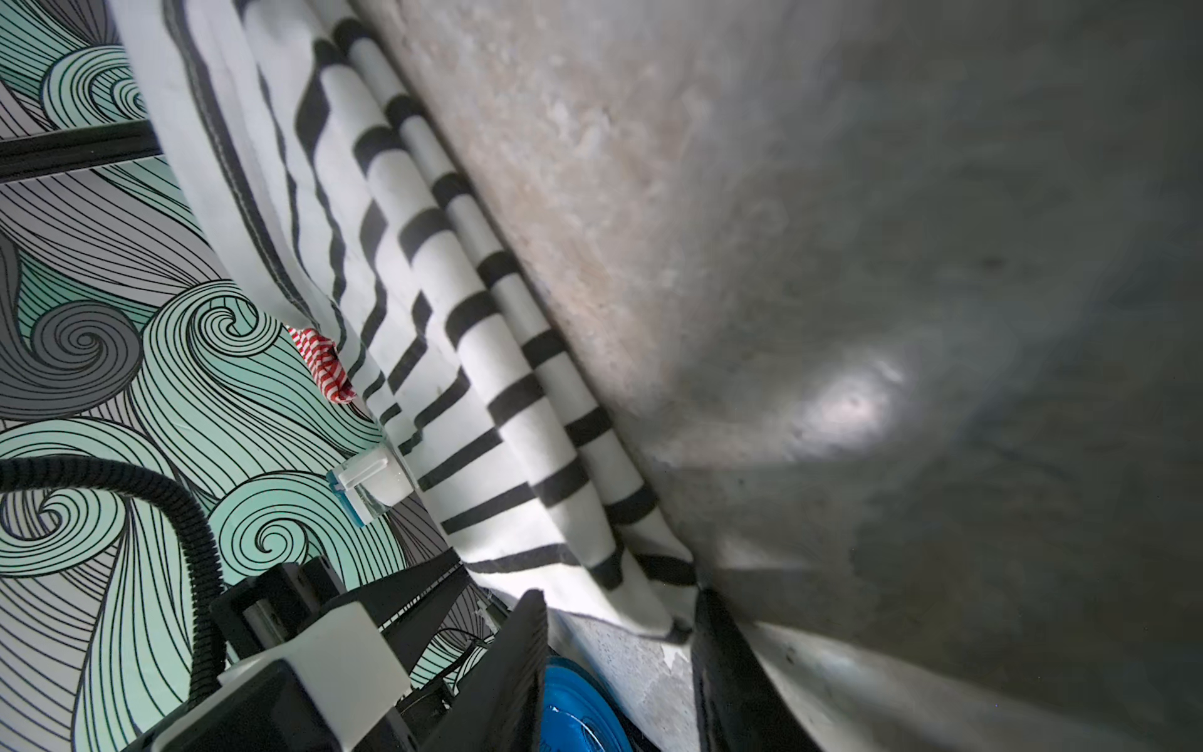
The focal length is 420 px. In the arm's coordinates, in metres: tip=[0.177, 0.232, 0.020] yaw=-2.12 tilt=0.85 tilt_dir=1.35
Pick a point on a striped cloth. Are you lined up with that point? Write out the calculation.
Striped cloth: at (353, 155)
Where the gripper would land if lowered vertically: (611, 611)
Offset right in the image ≈ -0.064 m
Offset up in the image ≈ 0.077 m
Image right, in the arm's axes = (cos(yaw), sin(yaw)) = (cos(-2.12), sin(-2.12)) = (-0.522, -0.853)
Image up, in the arm's axes = (-sin(yaw), cos(yaw)) = (0.853, -0.522)
Move = offset right × image right + offset up × image up = -0.064 × (-0.522, -0.853) + 0.077 × (0.853, -0.522) = (0.099, 0.014) m
Target = tip + move = (0.177, 0.232) + (0.099, 0.014) = (0.276, 0.246) m
Length of the move = √(0.099² + 0.014²) = 0.100 m
Lined up (within 0.02 m)? 0.100 ≥ 0.02, so no
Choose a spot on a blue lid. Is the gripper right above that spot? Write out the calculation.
Blue lid: at (583, 727)
Where the gripper would land if lowered vertically: (611, 611)
Offset right in the image ≈ -0.021 m
Offset up in the image ≈ -0.172 m
Image right, in the arm's axes = (cos(yaw), sin(yaw)) = (cos(-2.12), sin(-2.12)) = (-0.522, -0.853)
Image up, in the arm's axes = (-sin(yaw), cos(yaw)) = (0.853, -0.522)
Move = offset right × image right + offset up × image up = -0.021 × (-0.522, -0.853) + (-0.172) × (0.853, -0.522) = (-0.136, 0.108) m
Target = tip + move = (0.177, 0.232) + (-0.136, 0.108) = (0.041, 0.340) m
Length of the move = √((-0.136)² + 0.108²) = 0.174 m
Lined up (within 0.02 m)? 0.174 ≥ 0.02, so no
